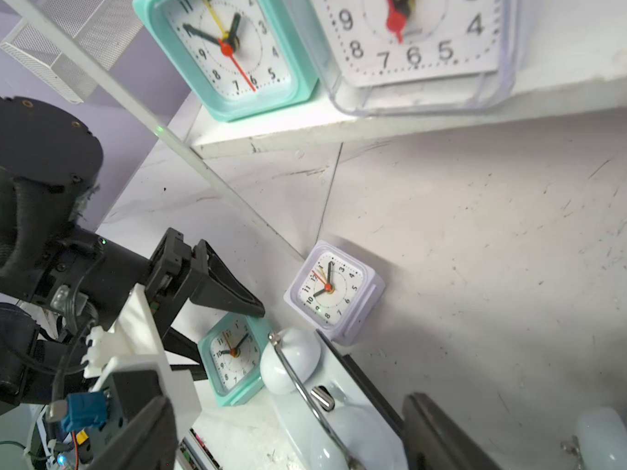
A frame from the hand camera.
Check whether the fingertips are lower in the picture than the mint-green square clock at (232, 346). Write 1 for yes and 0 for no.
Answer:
1.
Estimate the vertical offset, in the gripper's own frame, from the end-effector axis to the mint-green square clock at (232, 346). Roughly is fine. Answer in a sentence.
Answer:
For the arm to point straight at the mint-green square clock at (232, 346), its up/down shift in the gripper's frame is 12 centimeters down.
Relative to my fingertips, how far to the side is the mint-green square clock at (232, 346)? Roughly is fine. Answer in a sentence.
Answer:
Compared with the fingertips, the mint-green square clock at (232, 346) sits off to the side by 5 centimeters left.
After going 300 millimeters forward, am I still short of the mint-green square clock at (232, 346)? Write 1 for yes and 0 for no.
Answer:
0
